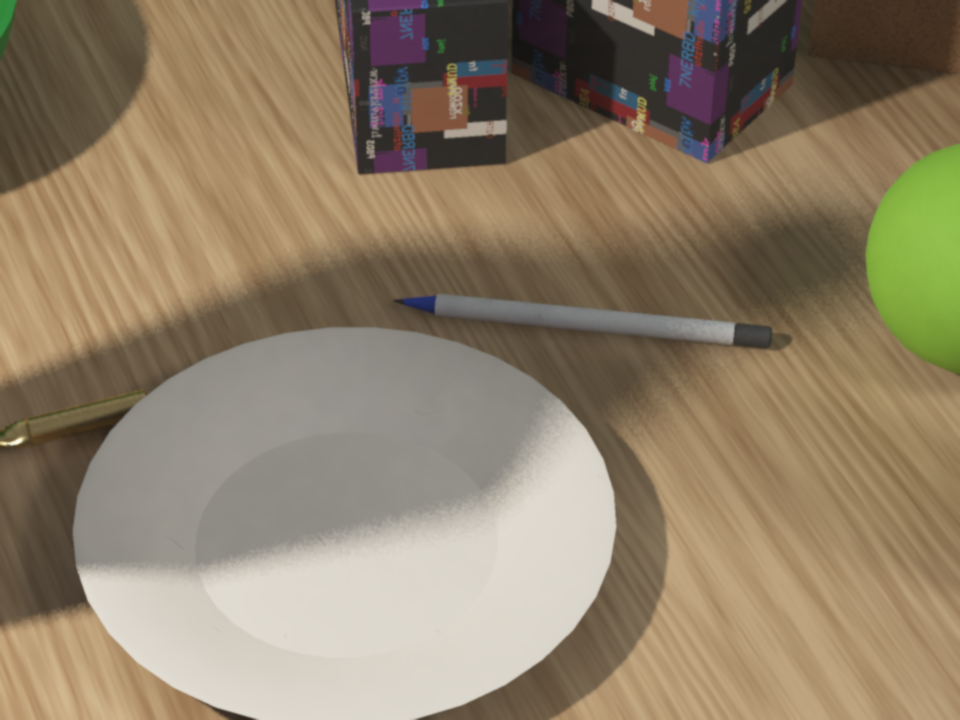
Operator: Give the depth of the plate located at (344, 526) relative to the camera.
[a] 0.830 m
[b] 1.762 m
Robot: [a] 0.830 m
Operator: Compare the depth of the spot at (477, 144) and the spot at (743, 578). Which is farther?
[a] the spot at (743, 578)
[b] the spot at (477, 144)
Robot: [b] the spot at (477, 144)
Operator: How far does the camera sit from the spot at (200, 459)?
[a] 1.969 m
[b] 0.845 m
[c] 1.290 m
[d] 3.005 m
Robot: [b] 0.845 m
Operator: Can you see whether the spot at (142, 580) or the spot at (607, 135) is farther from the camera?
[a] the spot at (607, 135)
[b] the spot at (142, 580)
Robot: [a] the spot at (607, 135)
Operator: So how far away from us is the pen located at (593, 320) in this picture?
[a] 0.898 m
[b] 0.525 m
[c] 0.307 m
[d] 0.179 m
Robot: [a] 0.898 m
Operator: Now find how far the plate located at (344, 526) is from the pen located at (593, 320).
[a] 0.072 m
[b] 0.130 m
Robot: [b] 0.130 m
